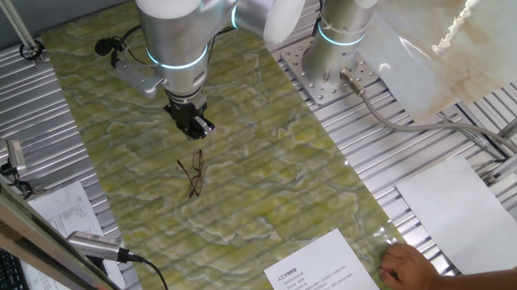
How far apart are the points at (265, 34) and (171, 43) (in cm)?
14.6
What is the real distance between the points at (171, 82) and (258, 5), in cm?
19.8
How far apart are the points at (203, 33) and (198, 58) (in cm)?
4.9
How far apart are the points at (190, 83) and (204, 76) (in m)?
0.04
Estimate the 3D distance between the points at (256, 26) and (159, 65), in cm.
17.6
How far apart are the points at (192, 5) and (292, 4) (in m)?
0.15
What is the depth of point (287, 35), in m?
0.68
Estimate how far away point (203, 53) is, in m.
0.70
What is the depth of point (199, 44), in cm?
66.9
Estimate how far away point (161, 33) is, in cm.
61.5
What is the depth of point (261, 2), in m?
0.63
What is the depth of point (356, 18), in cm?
101.1
